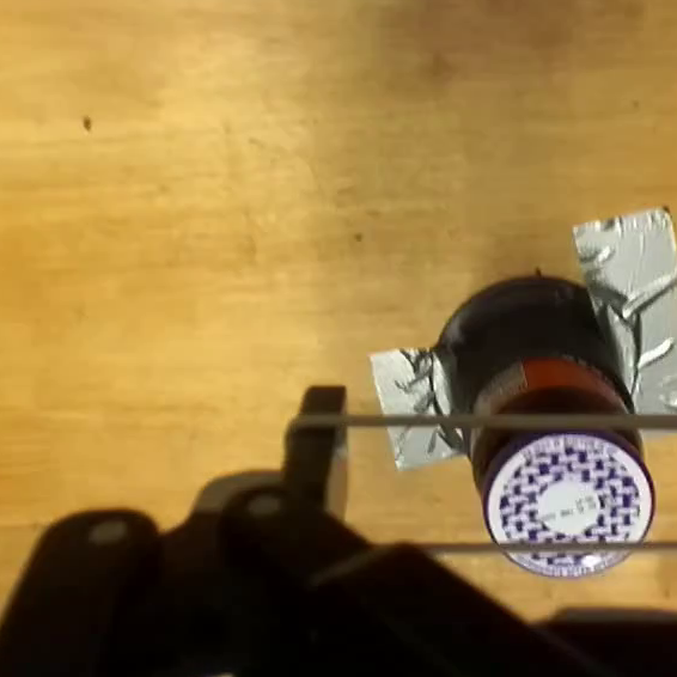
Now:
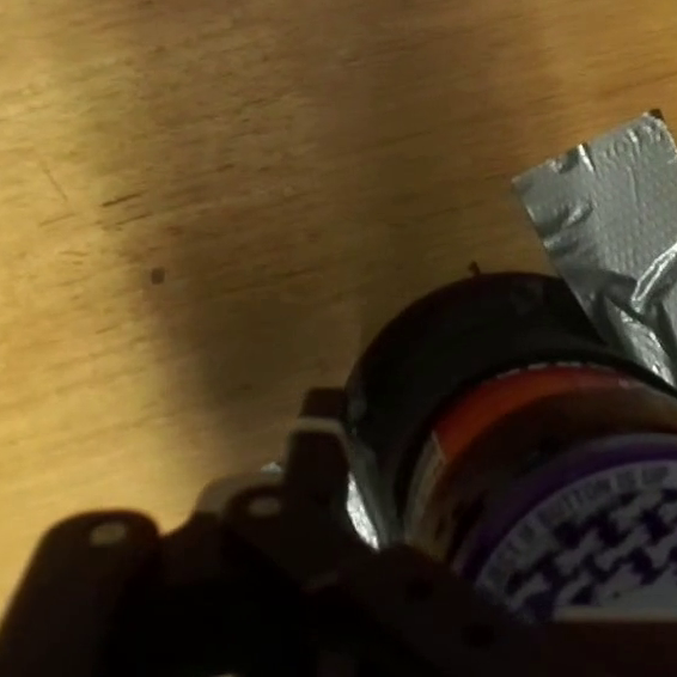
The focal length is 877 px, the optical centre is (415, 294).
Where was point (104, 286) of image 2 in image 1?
[328, 235]
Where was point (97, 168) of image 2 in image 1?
[339, 171]
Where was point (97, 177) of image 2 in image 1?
[338, 176]
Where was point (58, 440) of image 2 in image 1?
[283, 311]
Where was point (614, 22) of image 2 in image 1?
[656, 152]
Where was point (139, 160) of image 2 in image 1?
[364, 171]
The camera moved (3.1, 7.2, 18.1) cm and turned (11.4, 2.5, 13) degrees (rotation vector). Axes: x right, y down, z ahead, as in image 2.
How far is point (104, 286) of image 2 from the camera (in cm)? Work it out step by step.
In image 1: (328, 235)
Lens distortion: small
Without the rotation = (328, 235) rotated by (-11.4, -2.5, -13) degrees = (297, 435)
Disparity in x = 297 - 104 = 193 px
Pixels from centre = 297 - 415 = -118 px
Depth = (focal length * move right - pixels from centre * move ahead) / disparity = (877 * 3.1 - (-118) * 18.1) / 193 = (2718.7 - (-2135.8)) / 193 = 4854.5 / 193 = 25.2 cm
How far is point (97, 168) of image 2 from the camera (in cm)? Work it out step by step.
In image 1: (339, 171)
Lens distortion: small
Without the rotation = (339, 171) rotated by (-11.4, -2.5, -13) degrees = (295, 369)
Disparity in y = 369 - 168 = 201 px
Pixels from centre = 369 - 294 = 75 px
Depth = (focal length * move down - pixels from centre * move ahead) / disparity = (877 * 7.2 - 75 * 18.1) / 201 = (6314.4 - 1357.5) / 201 = 4956.9 / 201 = 24.7 cm
